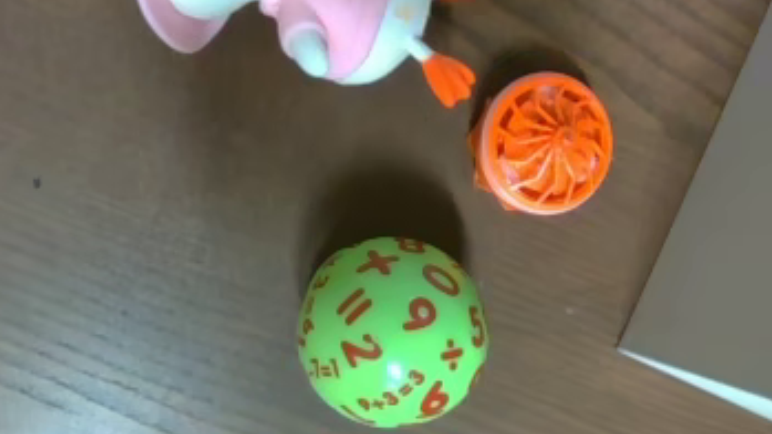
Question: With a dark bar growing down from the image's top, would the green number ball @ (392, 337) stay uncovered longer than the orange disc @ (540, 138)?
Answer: yes

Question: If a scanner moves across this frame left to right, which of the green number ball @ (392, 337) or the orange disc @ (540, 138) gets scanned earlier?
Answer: the green number ball

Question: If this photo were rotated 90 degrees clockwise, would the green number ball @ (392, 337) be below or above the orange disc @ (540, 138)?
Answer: above

